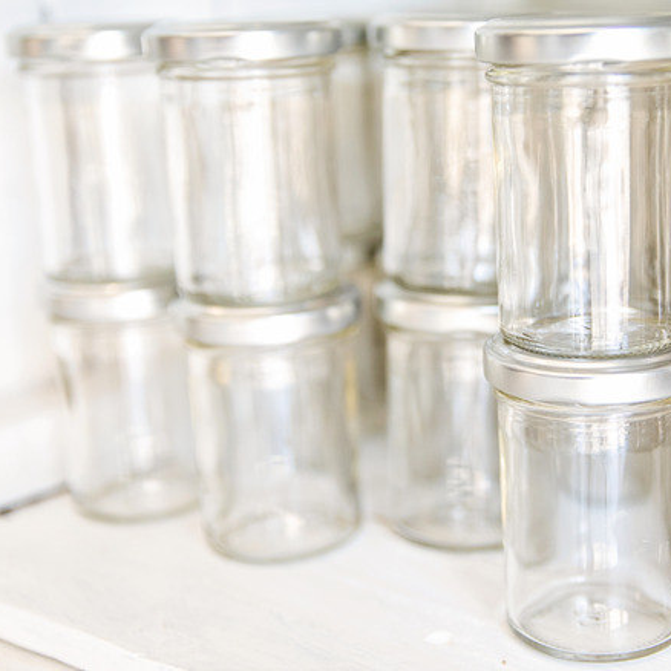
The z-distance from the camera to the stack of glass jars at (x=596, y=324) is 22 inches.
